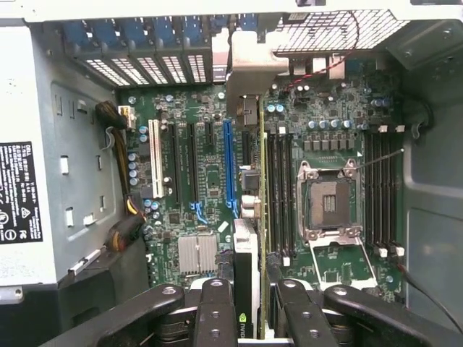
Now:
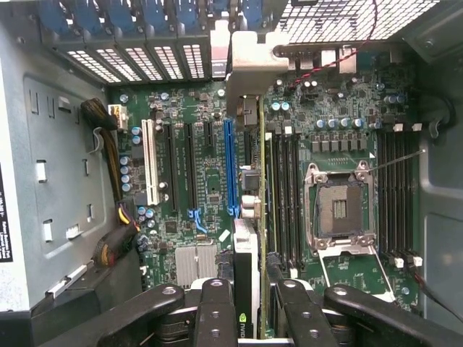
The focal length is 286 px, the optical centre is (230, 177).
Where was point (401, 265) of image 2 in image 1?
[385, 255]
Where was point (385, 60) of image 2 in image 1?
[371, 67]
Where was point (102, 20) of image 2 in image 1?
[118, 34]
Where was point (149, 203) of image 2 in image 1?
[154, 196]
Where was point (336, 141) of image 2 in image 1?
[326, 141]
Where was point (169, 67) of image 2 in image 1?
[174, 73]
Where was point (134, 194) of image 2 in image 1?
[140, 188]
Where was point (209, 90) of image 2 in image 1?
[210, 93]
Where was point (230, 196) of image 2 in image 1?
[229, 190]
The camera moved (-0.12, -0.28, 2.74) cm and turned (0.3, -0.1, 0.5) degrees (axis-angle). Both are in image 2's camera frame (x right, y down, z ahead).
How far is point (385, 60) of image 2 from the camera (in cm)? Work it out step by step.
Match in image 1: (371, 67)
Lens distortion: small
With the camera's turn undone = (371, 67) rotated by (-0.3, 0.1, -0.5) degrees = (370, 67)
Shift in x = 370 - 385 = -15 px
Pixels from centre = 370 - 230 = 140 px
Depth = (focal length * move right - pixels from centre * move ahead) / shift = (286 * (-0.12) - 140 * 2.74) / (-15) = (-34.32 - 383.6) / (-15) = -417.92 / (-15) = 27.9 cm
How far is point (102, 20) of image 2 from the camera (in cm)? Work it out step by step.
Match in image 1: (118, 34)
Lens distortion: small
With the camera's turn undone = (118, 34) rotated by (-0.3, 0.1, -0.5) degrees = (118, 37)
Shift in y = 37 - 20 = 17 px
Pixels from centre = 37 - 177 = -140 px
Depth = (focal length * move down - pixels from centre * move ahead) / shift = (286 * (-0.28) - (-140) * 2.74) / 17 = (-80.08 - (-383.6)) / 17 = 303.52 / 17 = 17.9 cm
